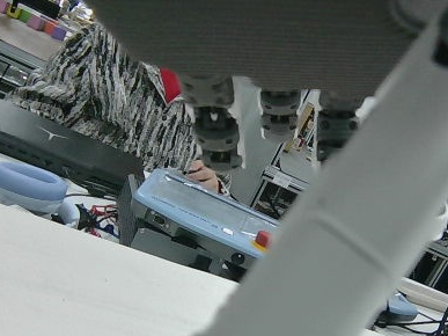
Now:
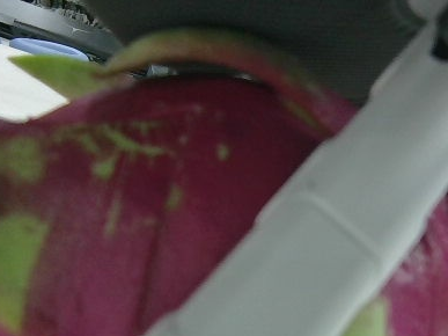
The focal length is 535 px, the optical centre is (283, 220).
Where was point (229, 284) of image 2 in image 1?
out of view
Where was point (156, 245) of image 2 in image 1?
out of view
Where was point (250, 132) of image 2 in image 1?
out of view
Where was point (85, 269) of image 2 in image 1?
out of view
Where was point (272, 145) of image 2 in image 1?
out of view
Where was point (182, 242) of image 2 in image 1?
out of view
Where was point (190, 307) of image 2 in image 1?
out of view
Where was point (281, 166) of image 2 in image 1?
out of view
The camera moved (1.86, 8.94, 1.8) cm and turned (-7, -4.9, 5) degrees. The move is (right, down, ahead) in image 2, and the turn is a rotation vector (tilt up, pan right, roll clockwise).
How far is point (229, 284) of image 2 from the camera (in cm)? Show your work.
Same point in image 1: out of view, so can't triangulate
Estimated depth ~ 6.8 cm
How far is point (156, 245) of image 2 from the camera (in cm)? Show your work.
Same point in image 1: out of view, so can't triangulate
Estimated depth ~ 7.4 cm
